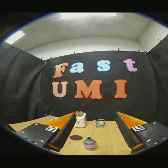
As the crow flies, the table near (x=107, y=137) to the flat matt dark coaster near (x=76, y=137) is 27.3 cm.
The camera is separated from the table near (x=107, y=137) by 47.1 cm.
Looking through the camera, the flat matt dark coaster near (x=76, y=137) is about 49.5 cm away.
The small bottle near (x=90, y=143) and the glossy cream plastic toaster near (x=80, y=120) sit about 34.2 cm from each other.
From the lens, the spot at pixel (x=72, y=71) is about 118.3 cm away.
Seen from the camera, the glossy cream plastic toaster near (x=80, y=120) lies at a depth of 66.8 cm.
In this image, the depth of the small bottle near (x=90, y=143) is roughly 33.3 cm.
